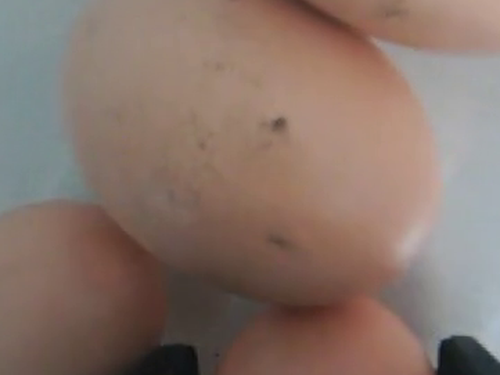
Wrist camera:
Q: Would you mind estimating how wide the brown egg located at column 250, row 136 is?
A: 3.8 cm.
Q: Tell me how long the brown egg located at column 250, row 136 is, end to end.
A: 5.7 cm.
